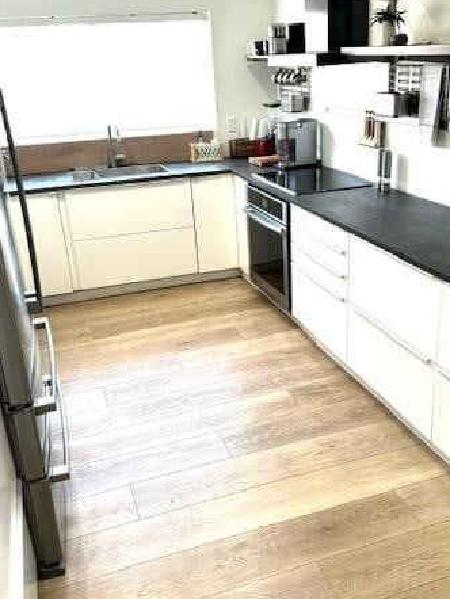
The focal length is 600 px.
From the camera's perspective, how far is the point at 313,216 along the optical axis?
3231mm

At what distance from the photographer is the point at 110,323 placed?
13.7 feet

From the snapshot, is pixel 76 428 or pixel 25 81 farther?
pixel 25 81

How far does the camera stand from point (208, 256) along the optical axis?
466cm

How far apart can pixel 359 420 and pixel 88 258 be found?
240cm

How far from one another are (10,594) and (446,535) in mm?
1503

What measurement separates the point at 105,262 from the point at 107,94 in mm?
1316

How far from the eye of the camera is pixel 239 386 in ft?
10.7

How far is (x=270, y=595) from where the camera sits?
1.98 meters

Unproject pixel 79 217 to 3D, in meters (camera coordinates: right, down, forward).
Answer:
(-1.02, -0.58, 4.27)

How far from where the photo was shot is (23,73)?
14.5 ft

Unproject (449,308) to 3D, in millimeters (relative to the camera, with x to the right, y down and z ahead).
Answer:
(847, 33, 2236)

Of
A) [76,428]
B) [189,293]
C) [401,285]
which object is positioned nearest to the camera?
[401,285]

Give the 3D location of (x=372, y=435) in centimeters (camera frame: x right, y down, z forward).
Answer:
(69, 64, 277)

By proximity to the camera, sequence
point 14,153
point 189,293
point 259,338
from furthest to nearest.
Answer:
point 189,293, point 259,338, point 14,153

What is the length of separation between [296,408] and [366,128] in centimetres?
173

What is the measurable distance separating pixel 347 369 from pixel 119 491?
4.49 feet

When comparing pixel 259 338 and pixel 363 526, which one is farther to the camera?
pixel 259 338

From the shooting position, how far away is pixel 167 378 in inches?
134

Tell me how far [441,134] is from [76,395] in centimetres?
236

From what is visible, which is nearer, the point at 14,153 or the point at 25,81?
the point at 14,153

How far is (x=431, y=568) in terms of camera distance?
2.03m

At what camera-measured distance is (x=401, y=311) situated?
2.56 meters
